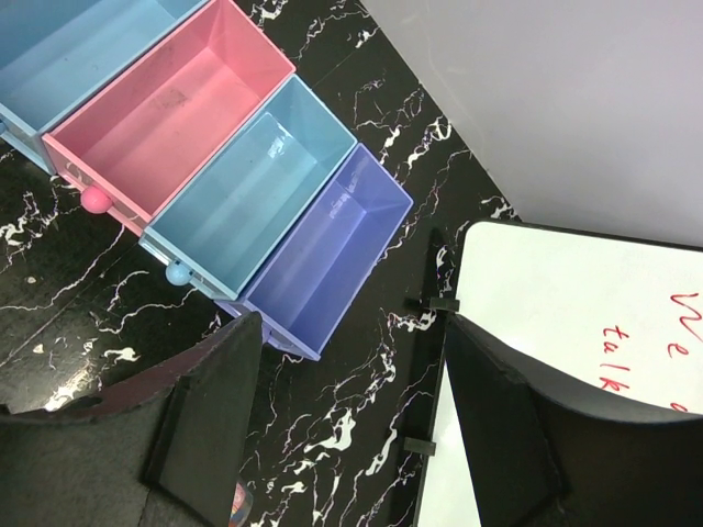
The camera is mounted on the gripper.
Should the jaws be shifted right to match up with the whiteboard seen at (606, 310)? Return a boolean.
True
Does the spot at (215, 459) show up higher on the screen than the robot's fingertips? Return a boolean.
False.
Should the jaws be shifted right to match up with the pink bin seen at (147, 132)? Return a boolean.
False
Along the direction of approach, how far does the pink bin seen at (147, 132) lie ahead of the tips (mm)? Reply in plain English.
The fingertips would draw even with the pink bin seen at (147, 132) after a forward move of 223 mm.
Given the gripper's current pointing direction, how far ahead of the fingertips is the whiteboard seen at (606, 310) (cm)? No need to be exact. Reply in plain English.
Measured along the approach axis, the fingertips are short of the whiteboard seen at (606, 310) by 17 cm.
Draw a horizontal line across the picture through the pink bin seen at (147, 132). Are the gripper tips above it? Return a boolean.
False.
